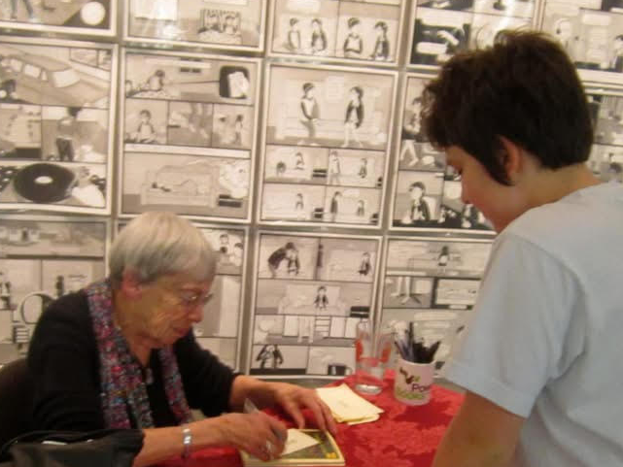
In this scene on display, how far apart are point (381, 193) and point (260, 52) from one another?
560 mm

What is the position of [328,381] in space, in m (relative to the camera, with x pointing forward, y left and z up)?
(2.39, -0.06, -0.49)

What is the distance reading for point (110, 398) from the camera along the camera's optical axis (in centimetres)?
152

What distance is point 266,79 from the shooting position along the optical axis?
2187mm

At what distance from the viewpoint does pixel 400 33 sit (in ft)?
7.41

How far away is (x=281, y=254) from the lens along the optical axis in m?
2.28

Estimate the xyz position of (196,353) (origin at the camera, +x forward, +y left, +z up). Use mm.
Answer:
(1820, 288, -303)

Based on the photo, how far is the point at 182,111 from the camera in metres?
2.15

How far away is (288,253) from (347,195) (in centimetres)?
26

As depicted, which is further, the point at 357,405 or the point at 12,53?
the point at 12,53

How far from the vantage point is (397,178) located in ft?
7.63

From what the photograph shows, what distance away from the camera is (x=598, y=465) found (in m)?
0.93

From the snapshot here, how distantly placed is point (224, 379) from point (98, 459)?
0.78 metres

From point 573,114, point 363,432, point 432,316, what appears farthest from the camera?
point 432,316

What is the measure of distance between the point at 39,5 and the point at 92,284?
0.89 m

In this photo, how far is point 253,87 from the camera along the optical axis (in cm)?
218

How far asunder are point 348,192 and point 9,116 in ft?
3.29

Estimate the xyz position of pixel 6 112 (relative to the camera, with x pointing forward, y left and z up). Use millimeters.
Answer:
(2044, 844, 334)

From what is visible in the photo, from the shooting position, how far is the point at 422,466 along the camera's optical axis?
143 centimetres

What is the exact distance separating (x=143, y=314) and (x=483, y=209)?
806 millimetres

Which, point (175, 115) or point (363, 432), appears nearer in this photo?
point (363, 432)

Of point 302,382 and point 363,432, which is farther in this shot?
point 302,382

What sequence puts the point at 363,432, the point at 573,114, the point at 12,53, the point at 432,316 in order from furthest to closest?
the point at 432,316 → the point at 12,53 → the point at 363,432 → the point at 573,114
